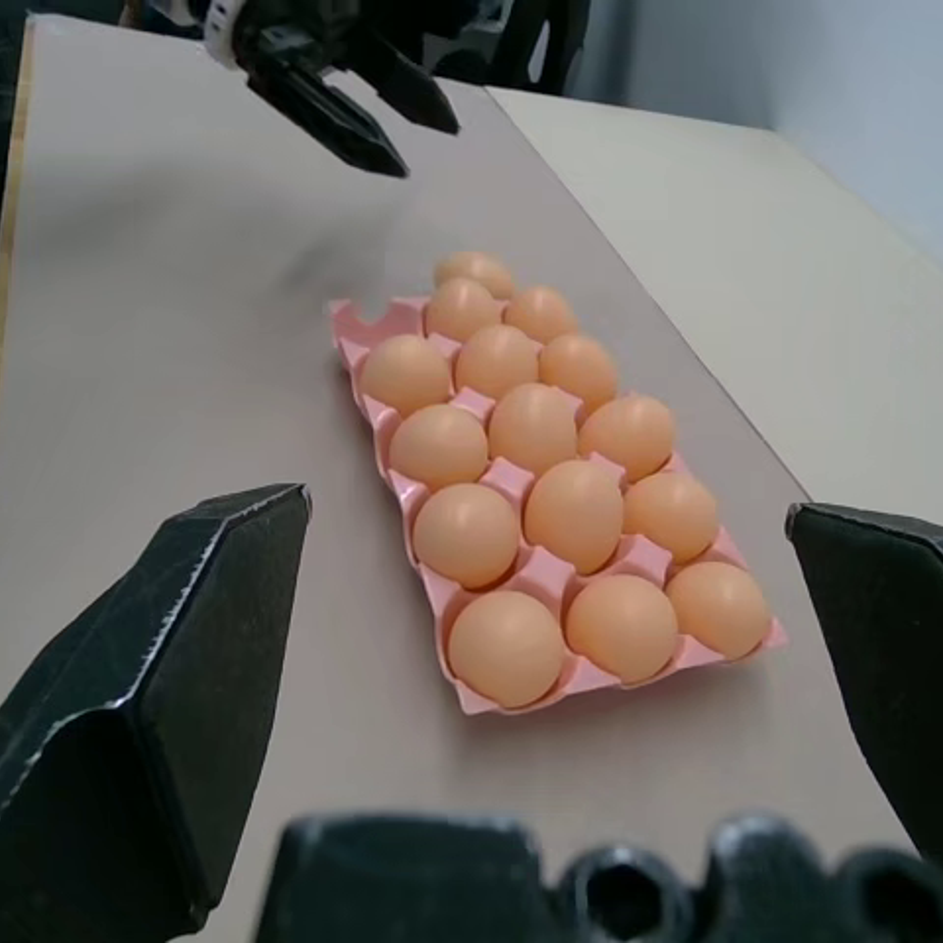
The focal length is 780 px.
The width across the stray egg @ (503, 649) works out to 3.7 cm.
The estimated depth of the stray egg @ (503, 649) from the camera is 24.8 cm.
